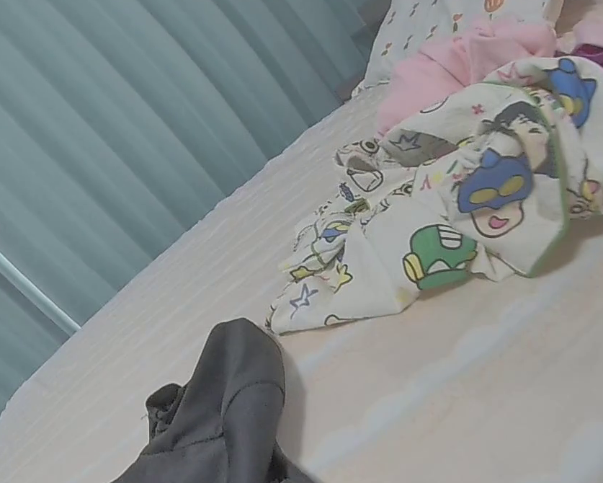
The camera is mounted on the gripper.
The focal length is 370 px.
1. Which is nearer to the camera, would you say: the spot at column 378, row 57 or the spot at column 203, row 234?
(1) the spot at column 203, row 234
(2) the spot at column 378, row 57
(1) the spot at column 203, row 234
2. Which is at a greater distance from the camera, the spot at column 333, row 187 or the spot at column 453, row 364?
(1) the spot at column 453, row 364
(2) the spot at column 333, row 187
(2) the spot at column 333, row 187
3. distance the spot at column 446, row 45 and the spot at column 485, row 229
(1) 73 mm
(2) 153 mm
(2) 153 mm
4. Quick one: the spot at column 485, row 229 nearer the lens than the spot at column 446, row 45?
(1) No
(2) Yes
(2) Yes
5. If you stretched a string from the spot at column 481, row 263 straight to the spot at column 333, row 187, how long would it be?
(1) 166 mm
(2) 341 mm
(2) 341 mm
